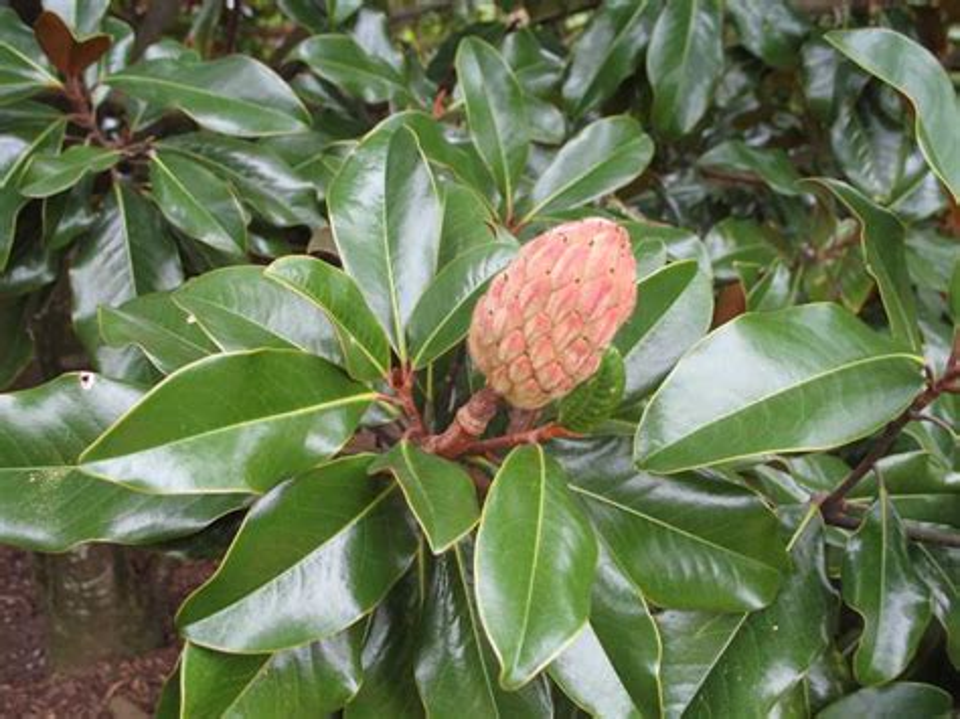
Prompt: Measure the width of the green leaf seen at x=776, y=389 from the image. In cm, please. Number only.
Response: 6.6

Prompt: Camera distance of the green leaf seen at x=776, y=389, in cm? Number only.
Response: 77.5

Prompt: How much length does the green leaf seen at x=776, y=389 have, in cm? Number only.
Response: 13.5

